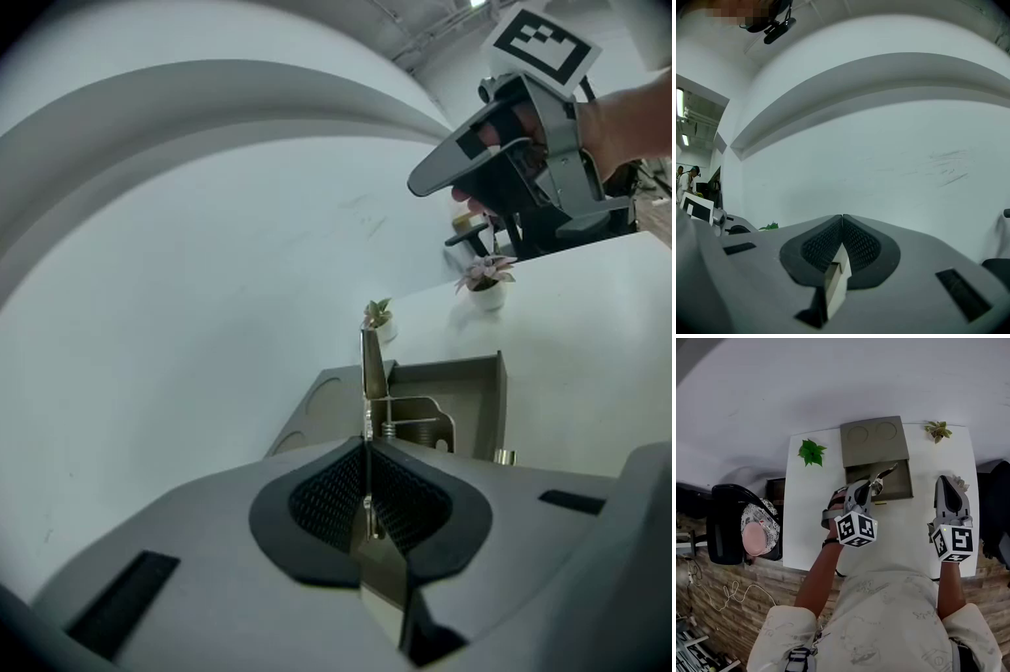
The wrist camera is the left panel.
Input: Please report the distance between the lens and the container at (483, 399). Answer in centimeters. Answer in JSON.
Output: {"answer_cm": 17}
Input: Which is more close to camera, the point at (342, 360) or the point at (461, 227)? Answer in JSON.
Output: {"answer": "point at (342, 360)"}
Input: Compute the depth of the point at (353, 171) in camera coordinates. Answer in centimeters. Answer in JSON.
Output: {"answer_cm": 55}
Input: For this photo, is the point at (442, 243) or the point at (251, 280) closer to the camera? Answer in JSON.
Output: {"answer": "point at (251, 280)"}
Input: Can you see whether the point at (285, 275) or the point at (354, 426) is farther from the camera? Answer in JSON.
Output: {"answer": "point at (285, 275)"}
